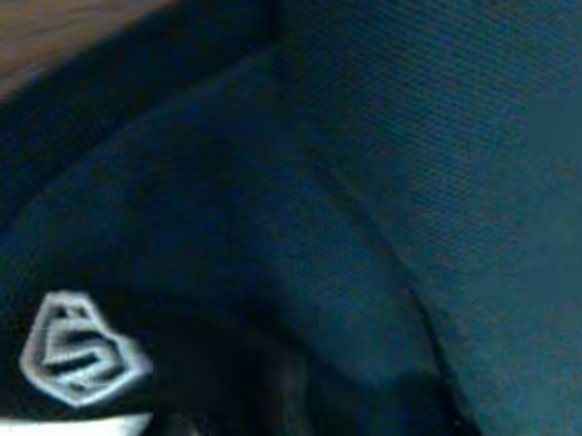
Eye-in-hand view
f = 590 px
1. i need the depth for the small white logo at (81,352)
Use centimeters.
9.4
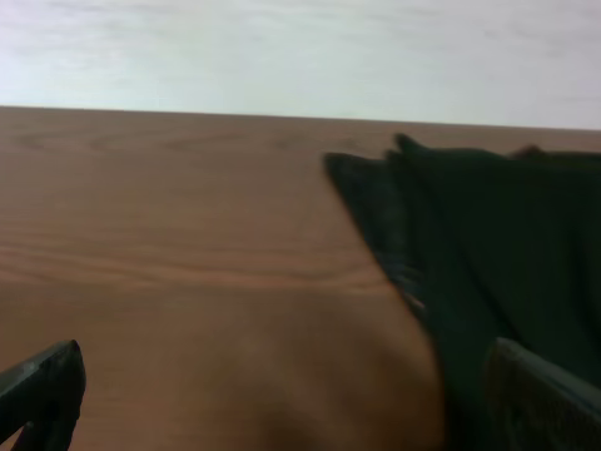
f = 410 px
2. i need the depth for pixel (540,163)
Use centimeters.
46.4
